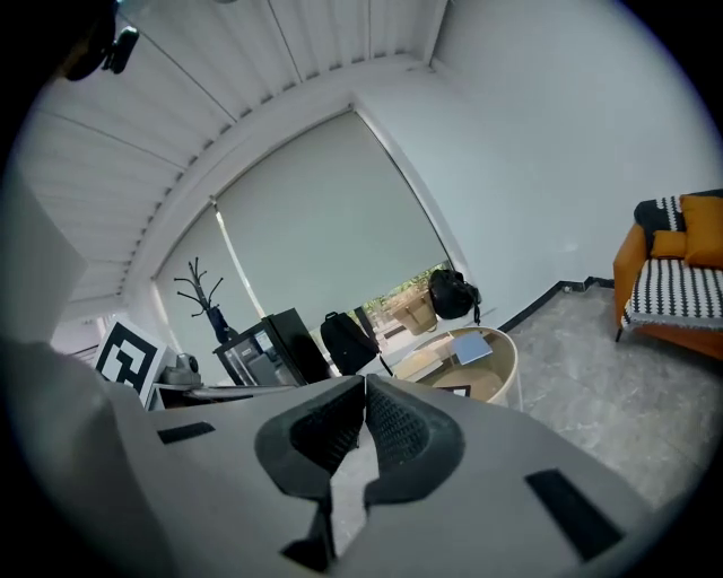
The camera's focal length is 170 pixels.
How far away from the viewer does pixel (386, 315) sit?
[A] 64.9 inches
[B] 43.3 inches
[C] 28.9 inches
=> A
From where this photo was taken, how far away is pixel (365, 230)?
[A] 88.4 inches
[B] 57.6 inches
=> B
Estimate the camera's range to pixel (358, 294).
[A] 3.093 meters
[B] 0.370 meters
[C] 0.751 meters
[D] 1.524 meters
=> D
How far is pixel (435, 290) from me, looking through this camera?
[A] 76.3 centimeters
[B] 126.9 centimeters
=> B
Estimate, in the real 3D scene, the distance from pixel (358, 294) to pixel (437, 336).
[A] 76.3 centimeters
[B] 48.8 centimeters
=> A
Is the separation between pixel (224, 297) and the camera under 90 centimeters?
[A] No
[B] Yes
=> A
